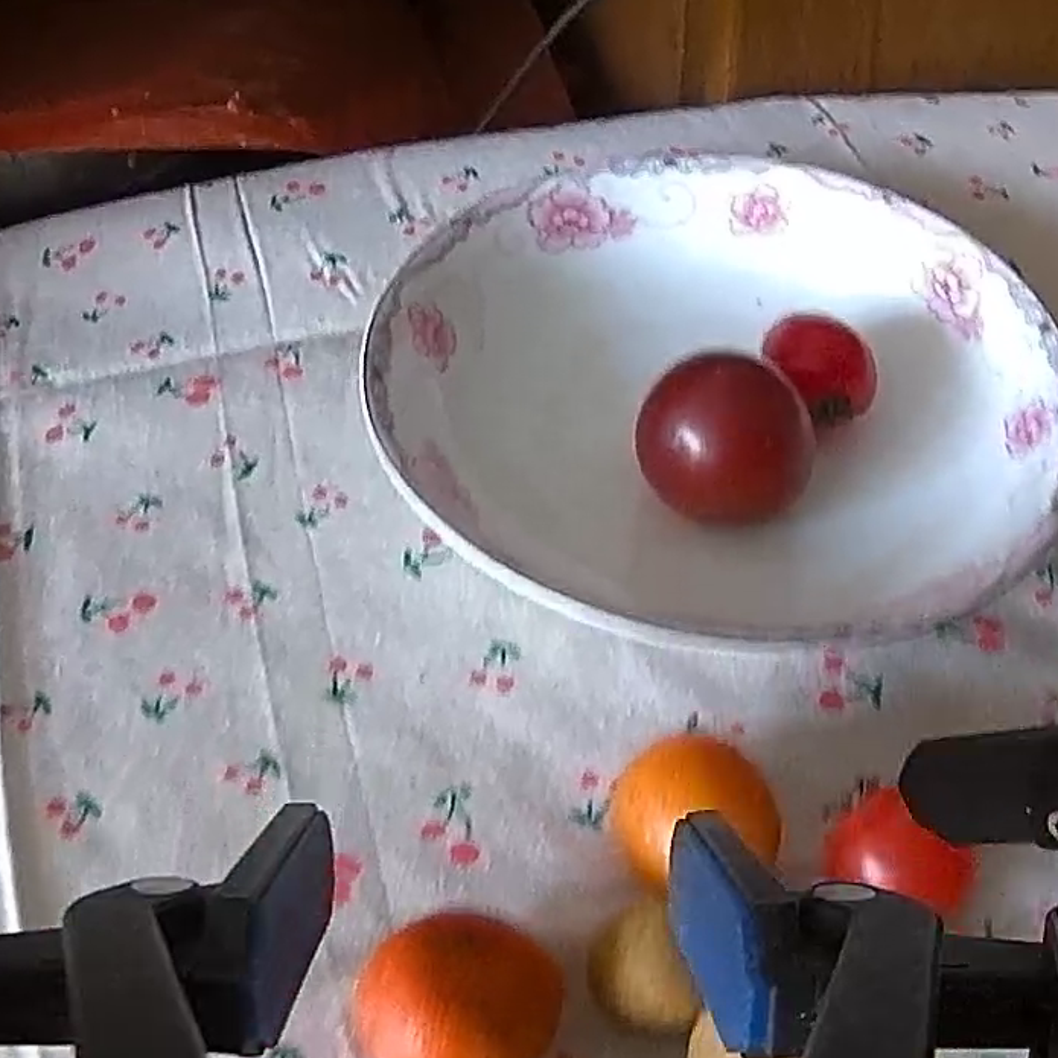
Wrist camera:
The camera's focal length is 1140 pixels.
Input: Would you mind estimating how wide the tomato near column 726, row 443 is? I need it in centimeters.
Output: 4.1 centimeters
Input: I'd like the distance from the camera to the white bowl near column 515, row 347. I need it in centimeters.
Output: 30.9 centimeters
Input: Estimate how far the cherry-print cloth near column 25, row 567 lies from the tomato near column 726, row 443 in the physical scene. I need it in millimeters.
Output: 176 millimeters
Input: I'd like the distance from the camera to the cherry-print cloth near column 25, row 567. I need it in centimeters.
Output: 27.4 centimeters
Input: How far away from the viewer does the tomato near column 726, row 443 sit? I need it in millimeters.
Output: 249 millimeters
